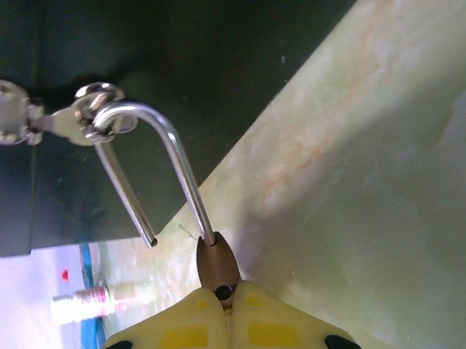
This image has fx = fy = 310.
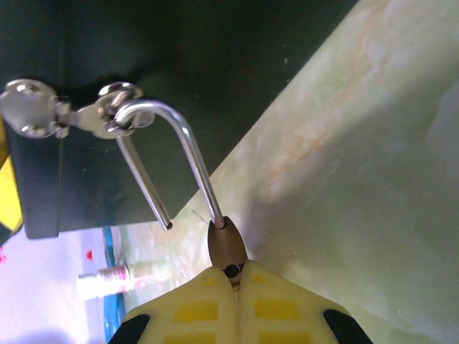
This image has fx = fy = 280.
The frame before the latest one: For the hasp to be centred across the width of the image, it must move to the right.
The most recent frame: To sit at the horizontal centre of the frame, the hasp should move right.
